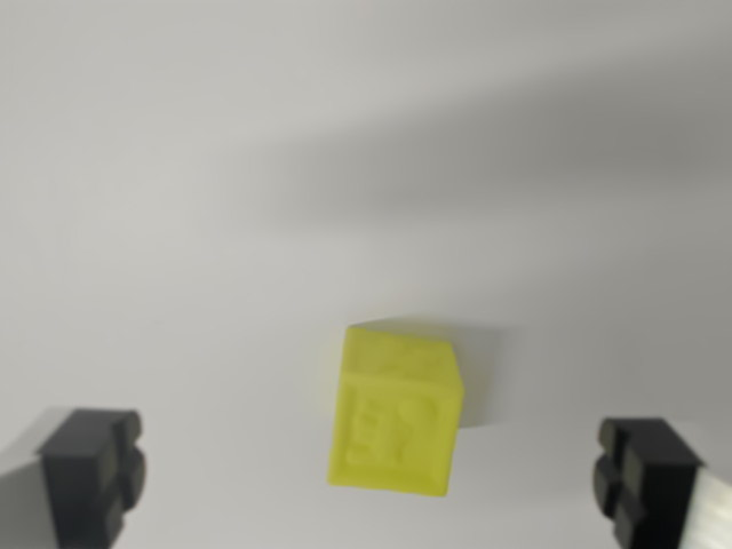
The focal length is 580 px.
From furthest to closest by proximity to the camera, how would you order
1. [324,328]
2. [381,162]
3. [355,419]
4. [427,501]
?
[427,501] → [324,328] → [381,162] → [355,419]

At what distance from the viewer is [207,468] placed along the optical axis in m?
0.317

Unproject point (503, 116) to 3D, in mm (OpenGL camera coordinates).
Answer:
(59, 74, -267)

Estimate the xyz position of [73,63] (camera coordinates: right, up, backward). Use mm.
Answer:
(-137, 97, -265)

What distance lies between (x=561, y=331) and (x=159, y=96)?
0.223m

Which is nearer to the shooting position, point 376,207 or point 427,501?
point 376,207

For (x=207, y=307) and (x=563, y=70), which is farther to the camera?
(x=207, y=307)

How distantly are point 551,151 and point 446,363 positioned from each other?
0.362 feet

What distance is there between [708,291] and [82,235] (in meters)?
0.308

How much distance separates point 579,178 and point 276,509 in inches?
9.31

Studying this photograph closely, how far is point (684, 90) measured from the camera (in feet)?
0.864

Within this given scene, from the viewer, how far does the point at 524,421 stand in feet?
1.004

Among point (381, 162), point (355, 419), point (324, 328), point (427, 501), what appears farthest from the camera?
point (427, 501)

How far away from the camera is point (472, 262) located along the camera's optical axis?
0.934 feet

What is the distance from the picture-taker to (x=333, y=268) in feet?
0.940

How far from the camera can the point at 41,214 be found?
0.927 ft

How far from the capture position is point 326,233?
28.2 centimetres

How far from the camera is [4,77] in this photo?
0.874ft

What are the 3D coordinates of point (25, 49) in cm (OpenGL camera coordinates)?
(-15.8, 10.3, -26.3)

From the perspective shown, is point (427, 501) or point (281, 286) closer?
point (281, 286)

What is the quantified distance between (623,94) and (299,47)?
0.148m

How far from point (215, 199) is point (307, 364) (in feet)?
0.311

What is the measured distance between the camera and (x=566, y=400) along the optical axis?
0.303 m
